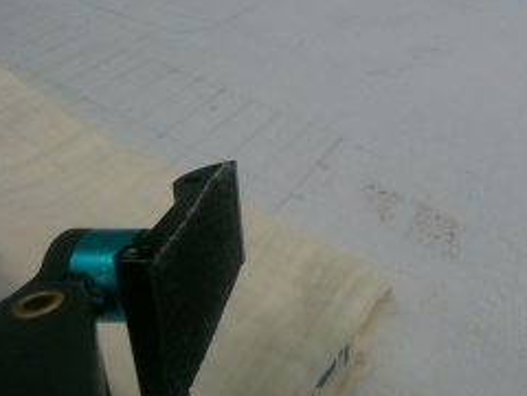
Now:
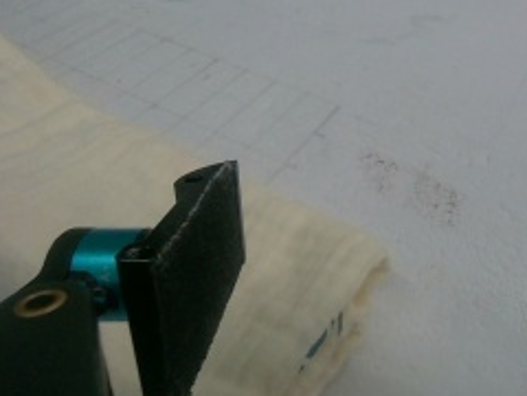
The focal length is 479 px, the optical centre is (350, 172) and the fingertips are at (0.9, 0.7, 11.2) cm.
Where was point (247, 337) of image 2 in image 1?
[258, 366]
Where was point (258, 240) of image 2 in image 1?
[267, 272]
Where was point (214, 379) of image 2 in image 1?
out of view
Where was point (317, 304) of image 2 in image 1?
[325, 335]
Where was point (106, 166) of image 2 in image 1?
[120, 196]
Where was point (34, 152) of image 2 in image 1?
[51, 182]
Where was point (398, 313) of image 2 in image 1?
[402, 343]
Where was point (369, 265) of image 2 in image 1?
[375, 296]
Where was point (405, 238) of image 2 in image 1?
[407, 269]
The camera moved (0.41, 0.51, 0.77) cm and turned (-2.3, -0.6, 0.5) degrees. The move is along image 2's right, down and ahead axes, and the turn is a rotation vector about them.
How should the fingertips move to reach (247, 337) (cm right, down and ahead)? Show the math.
Match in image 1: (258, 366)
Lens distortion: small
With the camera's turn undone = (258, 366) rotated by (2.3, 0.6, -0.5) degrees = (266, 344)
Parallax in x = 266 - 247 = 19 px
Pixels from centre = 266 - 350 = -84 px
Depth = (focal length * move right - pixels from centre * move ahead) / parallax = (479 * 0.41 - (-84) * 0.77) / 19 = (196.39 - (-64.68)) / 19 = 261.07 / 19 = 13.7 cm
Right of the camera = (x - centre x) * depth / focal length = (247 - 350) * 13.7 / 479 = -2.9 cm
Down from the camera = (y - centre y) * depth / focal length = (337 - 172) * 13.7 / 479 = 4.7 cm
Offset = (right, down, depth) - fingertips = (-2.9, 4.7, 13.7) - (0.9, 0.7, 11.2) = (-3.8, 4.0, 2.5) cm
If I closed now, would that point be between the fingertips? no
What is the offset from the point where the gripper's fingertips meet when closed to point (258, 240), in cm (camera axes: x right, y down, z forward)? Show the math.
Match in image 1: (267, 272)
Lens distortion: small
With the camera's turn undone = (267, 272) rotated by (2.3, 0.6, -0.5) degrees = (274, 253)
Parallax in x = 274 - 258 = 16 px
Pixels from centre = 274 - 350 = -76 px
Depth = (focal length * move right - pixels from centre * move ahead) / parallax = (479 * 0.41 - (-76) * 0.77) / 16 = (196.39 - (-58.52)) / 16 = 254.91 / 16 = 15.9 cm
Right of the camera = (x - centre x) * depth / focal length = (258 - 350) * 15.9 / 479 = -3.1 cm
Down from the camera = (y - centre y) * depth / focal length = (240 - 172) * 15.9 / 479 = 2.3 cm
Offset = (right, down, depth) - fingertips = (-3.1, 2.3, 15.9) - (0.9, 0.7, 11.2) = (-4.0, 1.6, 4.7) cm
If I closed now, would that point be between the fingertips? no
